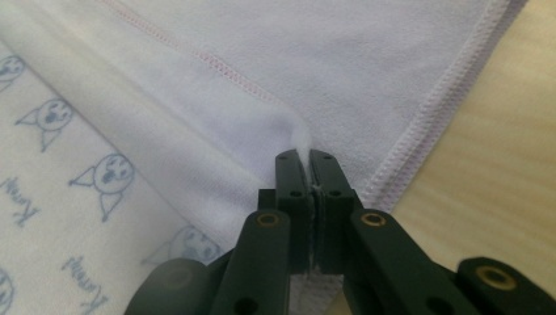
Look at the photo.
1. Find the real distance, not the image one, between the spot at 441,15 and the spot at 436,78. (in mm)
52 mm
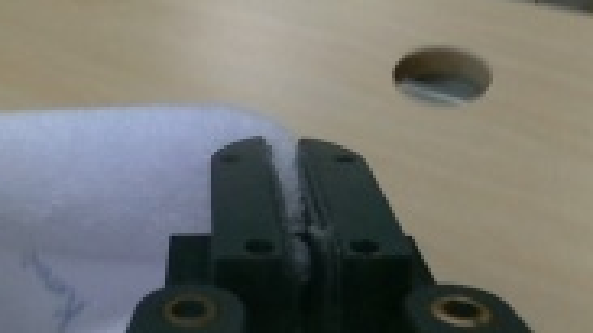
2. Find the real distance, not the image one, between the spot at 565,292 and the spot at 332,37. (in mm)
197 mm
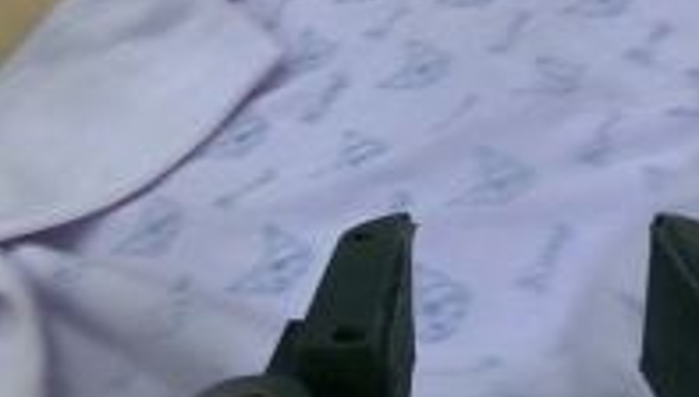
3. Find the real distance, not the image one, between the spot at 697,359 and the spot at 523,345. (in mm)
138 mm
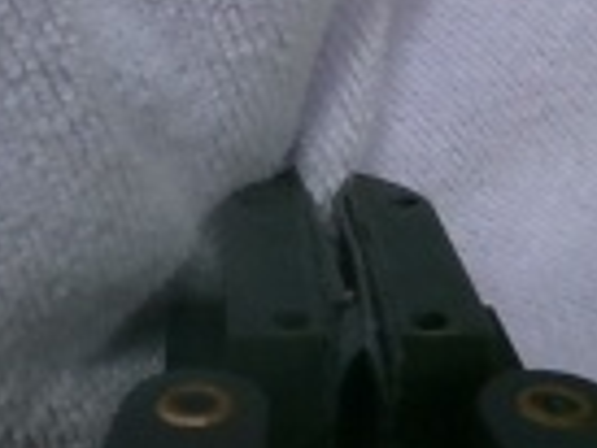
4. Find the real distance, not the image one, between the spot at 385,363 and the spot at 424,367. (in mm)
4 mm
